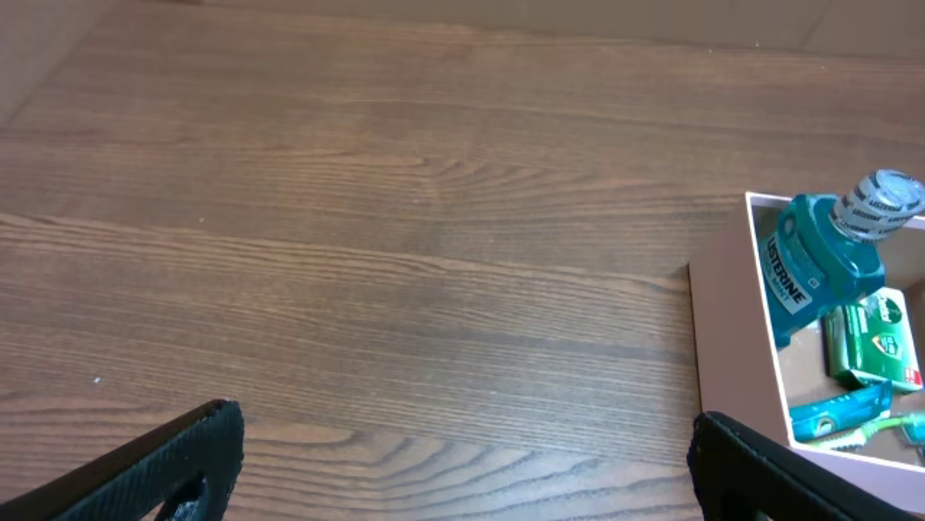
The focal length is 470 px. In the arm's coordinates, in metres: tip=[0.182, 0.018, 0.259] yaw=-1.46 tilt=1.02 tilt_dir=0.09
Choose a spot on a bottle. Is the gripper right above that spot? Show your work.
Bottle: pixel (824, 269)
Spot straight below the gripper: (447, 519)
Error right in the image ≈ 0.233 m
Error up in the image ≈ 0.133 m
Image right, in the arm's axes = (cos(yaw), sin(yaw)) = (cos(-1.46), sin(-1.46)) = (0.111, -0.994)
Image up, in the arm's axes = (-sin(yaw), cos(yaw)) = (0.994, 0.111)
Move = error right * image right + error up * image up = 0.233 * (0.111, -0.994) + 0.133 * (0.994, 0.111) = (0.158, -0.217) m
Target = tip + move = (0.182, 0.018) + (0.158, -0.217) = (0.340, -0.199) m
Distance to move = sqrt(0.158^2 + (-0.217)^2) = 0.268 m
Lined up (within 0.02 m)? 0.268 >= 0.02, so no
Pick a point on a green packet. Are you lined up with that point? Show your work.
Green packet: pixel (869, 332)
Spot straight below the gripper: (447, 519)
Error right in the image ≈ 0.333 m
Error up in the image ≈ 0.132 m
Image right, in the arm's axes = (cos(yaw), sin(yaw)) = (cos(-1.46), sin(-1.46)) = (0.111, -0.994)
Image up, in the arm's axes = (-sin(yaw), cos(yaw)) = (0.994, 0.111)
Move = error right * image right + error up * image up = 0.333 * (0.111, -0.994) + 0.132 * (0.994, 0.111) = (0.168, -0.316) m
Target = tip + move = (0.182, 0.018) + (0.168, -0.316) = (0.350, -0.298) m
Distance to move = sqrt(0.168^2 + (-0.316)^2) = 0.358 m
Lined up (within 0.02 m)? 0.358 >= 0.02, so no
